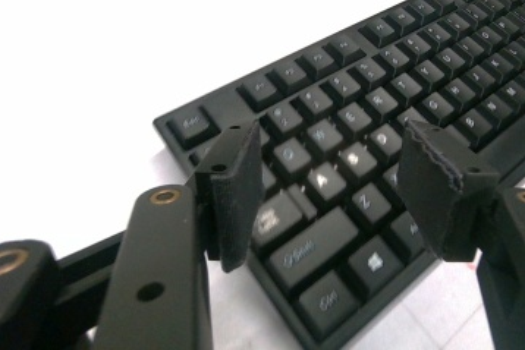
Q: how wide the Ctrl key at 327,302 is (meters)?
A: 0.020 meters
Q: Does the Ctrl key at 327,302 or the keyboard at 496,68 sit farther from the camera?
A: the keyboard
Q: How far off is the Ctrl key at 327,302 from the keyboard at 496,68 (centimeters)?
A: 16.2 centimeters
